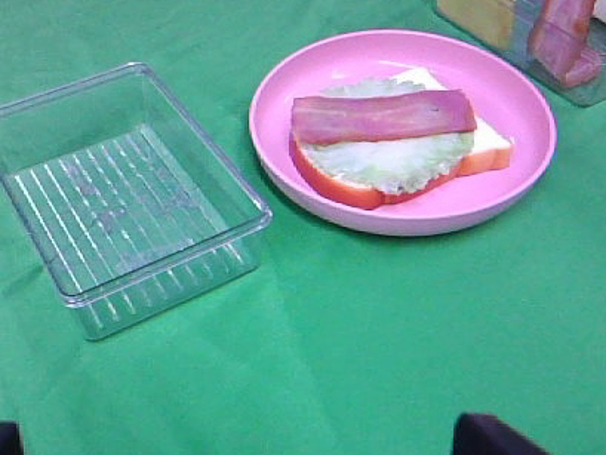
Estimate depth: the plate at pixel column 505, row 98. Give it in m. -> 0.546 metres
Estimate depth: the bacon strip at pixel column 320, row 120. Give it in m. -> 0.514 metres
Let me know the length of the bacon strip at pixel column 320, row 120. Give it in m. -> 0.127 metres
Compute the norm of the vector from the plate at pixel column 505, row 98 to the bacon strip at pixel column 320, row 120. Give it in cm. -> 14.6 centimetres
